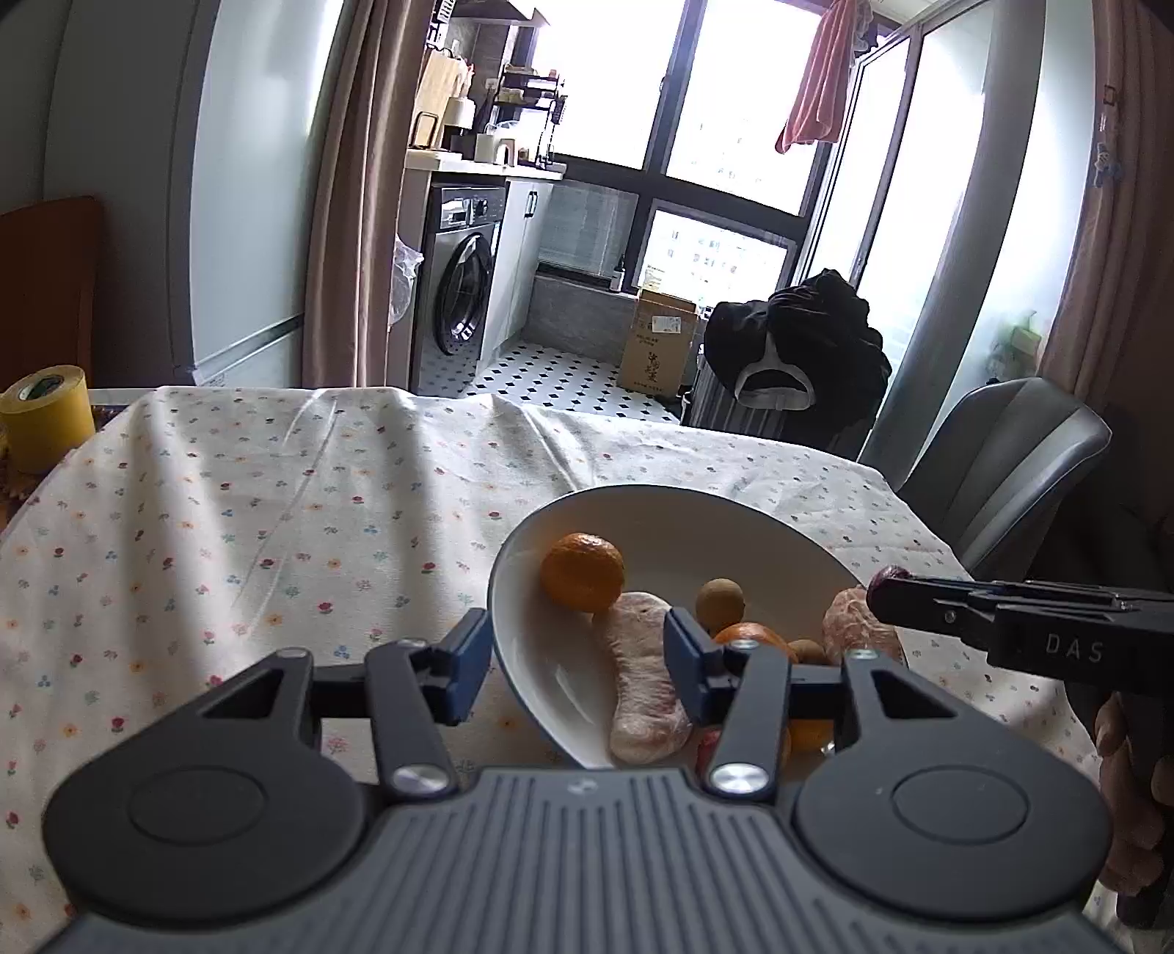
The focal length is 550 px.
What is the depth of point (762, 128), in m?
2.134
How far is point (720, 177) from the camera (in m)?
2.330
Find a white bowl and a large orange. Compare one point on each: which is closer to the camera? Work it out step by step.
White bowl: pixel (679, 538), depth ~ 30.5 cm
Large orange: pixel (580, 574), depth ~ 24.2 cm
Comparison: 24.2 < 30.5
Answer: large orange
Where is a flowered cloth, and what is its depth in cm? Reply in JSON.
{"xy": [221, 528], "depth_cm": 25.6}
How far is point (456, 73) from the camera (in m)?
1.261
